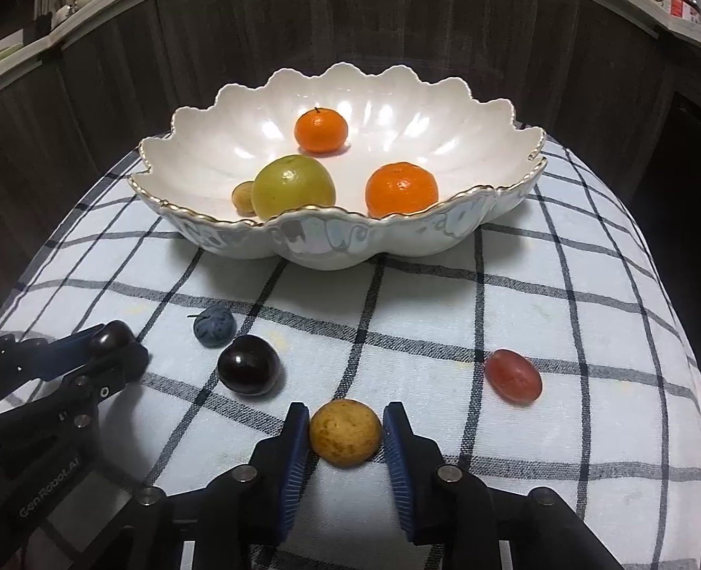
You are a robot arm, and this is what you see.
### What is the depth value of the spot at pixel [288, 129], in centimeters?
29.6 cm.

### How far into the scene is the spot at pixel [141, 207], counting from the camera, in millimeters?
Its depth is about 246 mm.

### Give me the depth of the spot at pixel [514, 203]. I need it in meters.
Roughly 0.161 m from the viewpoint.

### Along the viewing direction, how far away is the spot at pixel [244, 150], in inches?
Estimated at 10.8 in.

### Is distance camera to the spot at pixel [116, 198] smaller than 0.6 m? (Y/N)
Y

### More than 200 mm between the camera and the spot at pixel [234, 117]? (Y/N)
Y

